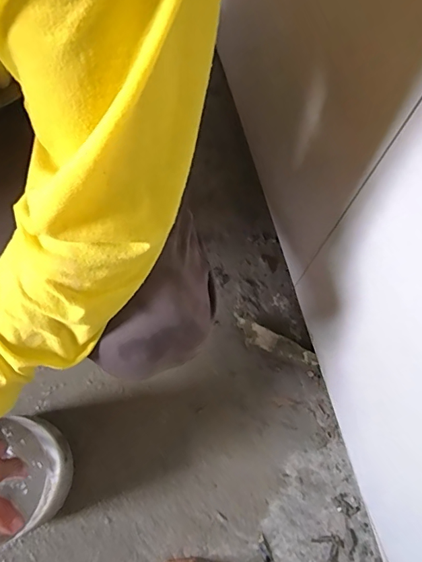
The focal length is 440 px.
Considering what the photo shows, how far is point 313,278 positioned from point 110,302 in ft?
1.094

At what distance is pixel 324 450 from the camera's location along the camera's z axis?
627 mm

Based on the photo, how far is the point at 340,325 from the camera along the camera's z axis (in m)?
0.521

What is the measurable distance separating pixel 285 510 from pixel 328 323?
0.879ft

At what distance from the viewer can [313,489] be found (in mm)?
610

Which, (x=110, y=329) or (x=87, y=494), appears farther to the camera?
(x=87, y=494)

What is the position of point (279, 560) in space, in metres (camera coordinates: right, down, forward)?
(0.091, 0.370, 0.576)

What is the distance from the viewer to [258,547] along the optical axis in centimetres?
58.2

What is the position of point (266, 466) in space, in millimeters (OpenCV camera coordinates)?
(79, 263, 621)

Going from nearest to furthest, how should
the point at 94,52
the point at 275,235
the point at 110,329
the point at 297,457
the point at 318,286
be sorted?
the point at 94,52 < the point at 110,329 < the point at 318,286 < the point at 297,457 < the point at 275,235

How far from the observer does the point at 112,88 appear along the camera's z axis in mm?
205

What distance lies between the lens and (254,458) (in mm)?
625

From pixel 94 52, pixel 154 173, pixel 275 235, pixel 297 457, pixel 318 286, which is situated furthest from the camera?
pixel 275 235

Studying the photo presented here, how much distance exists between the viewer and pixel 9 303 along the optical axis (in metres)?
0.314

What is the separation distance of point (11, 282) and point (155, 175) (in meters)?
0.134

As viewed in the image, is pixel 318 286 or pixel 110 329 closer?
pixel 110 329

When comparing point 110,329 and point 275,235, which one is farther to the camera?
point 275,235

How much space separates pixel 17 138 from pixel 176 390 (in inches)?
16.32

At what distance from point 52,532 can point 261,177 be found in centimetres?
59.7

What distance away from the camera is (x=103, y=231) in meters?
0.272

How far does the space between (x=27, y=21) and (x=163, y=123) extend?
0.085 metres

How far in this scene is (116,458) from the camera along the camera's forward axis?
61.5cm

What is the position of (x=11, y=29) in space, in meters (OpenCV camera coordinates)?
(-0.083, -0.104, 0.184)
